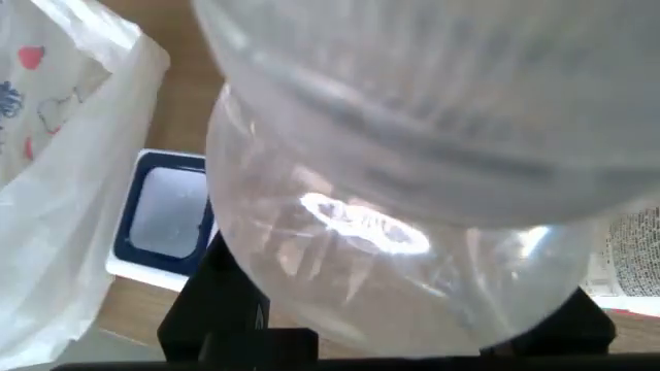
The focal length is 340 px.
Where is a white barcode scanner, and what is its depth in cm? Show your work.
Position in the image: (165, 223)
Edge pixels: (150, 284), (189, 153)
Size in the image = √((189 − 150)² + (284 − 153)²) = 137 px
Real size ≈ 10.9 cm
Depth = focal length × real size ÷ size in the image = 340 × 10.9 ÷ 137 = 27.1 cm
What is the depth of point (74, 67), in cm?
39.1
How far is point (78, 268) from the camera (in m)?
0.284
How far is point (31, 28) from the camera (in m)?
0.356
